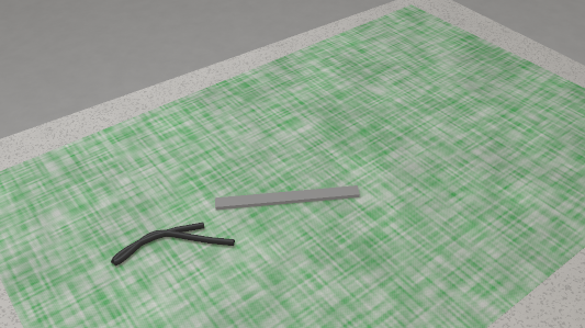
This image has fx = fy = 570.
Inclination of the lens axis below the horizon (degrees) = 41
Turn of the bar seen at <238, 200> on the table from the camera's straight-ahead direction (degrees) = 87
